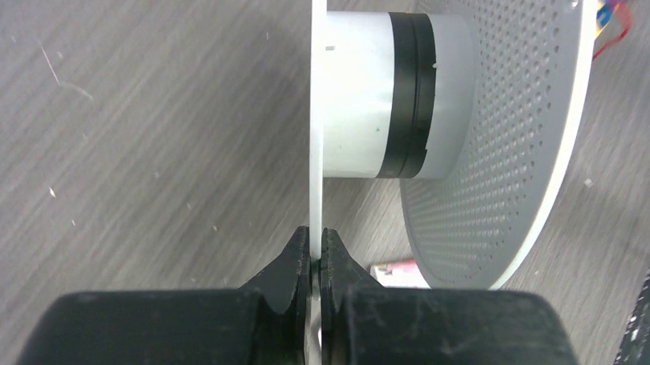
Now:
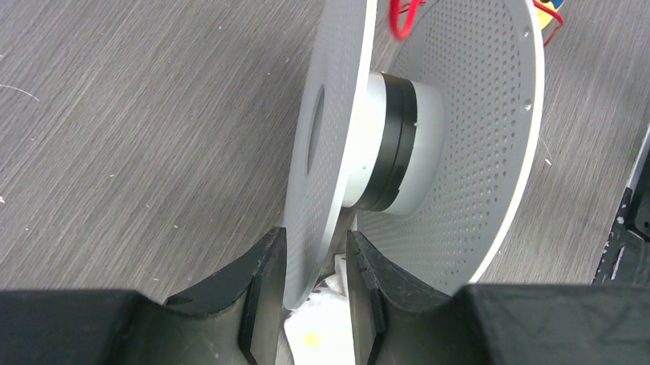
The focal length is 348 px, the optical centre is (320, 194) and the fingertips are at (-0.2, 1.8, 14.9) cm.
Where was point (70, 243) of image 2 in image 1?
[112, 239]
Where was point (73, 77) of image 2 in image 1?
[126, 77]
